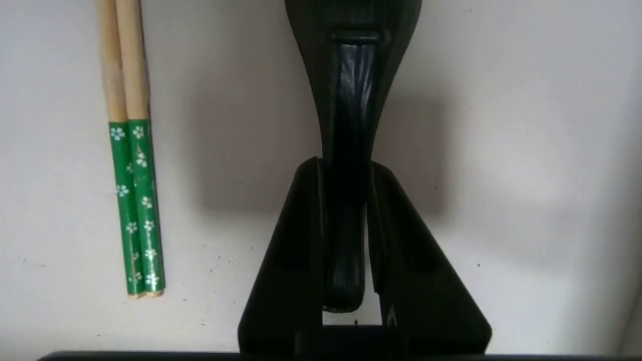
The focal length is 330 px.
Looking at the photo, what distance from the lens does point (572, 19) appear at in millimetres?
127

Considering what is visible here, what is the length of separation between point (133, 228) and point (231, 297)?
0.176 ft

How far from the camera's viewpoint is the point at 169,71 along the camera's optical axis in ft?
0.44

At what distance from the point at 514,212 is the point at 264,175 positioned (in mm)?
113

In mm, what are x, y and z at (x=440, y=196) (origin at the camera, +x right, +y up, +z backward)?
(53, -6, -145)

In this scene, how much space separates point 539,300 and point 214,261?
0.16 metres

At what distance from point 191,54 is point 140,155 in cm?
4.6

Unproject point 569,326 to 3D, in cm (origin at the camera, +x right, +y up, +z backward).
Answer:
(12.3, -7.2, -16.1)

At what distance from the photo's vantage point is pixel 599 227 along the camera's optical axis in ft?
0.49

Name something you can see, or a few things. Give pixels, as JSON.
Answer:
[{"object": "black spoon", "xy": [351, 60]}]

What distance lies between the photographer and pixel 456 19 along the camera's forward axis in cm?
12.9

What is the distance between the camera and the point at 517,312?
0.16m

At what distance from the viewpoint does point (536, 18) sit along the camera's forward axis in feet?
0.42

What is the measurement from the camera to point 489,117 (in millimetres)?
137

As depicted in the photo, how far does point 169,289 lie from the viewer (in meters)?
0.15
